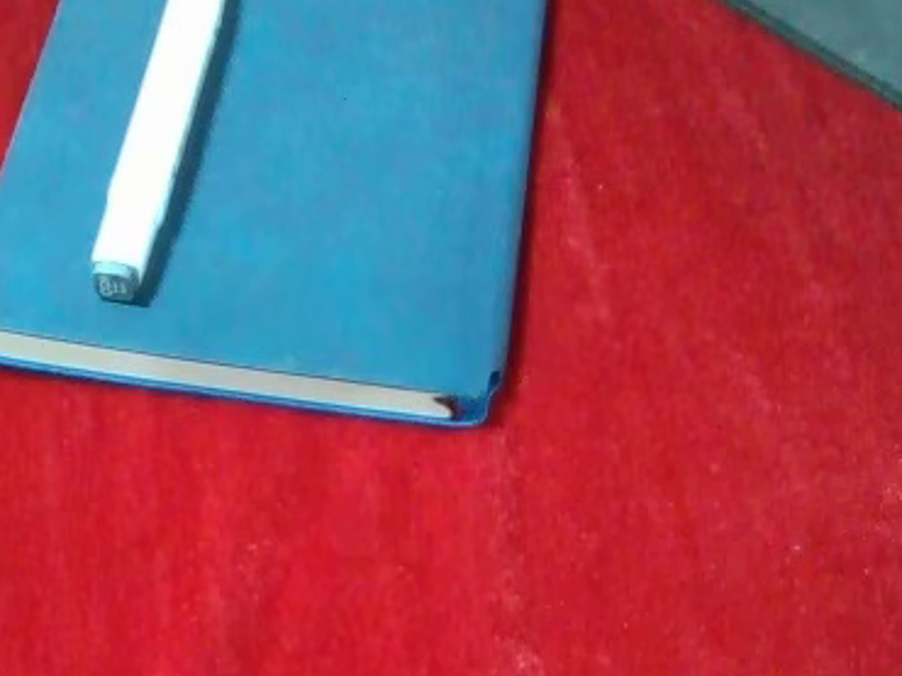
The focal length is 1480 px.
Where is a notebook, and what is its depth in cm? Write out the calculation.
Pixel: (337, 259)
Edges: (12, 136), (523, 193)
Span in the image = √((523 − 12)² + (193 − 136)²) = 514 px
True span ≈ 15.7 cm
Depth = focal length × true span / span in the image = 1480 × 15.7 / 514 = 45.2 cm
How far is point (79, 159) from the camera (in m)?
0.45
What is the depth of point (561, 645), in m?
0.39
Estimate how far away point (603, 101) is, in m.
0.49
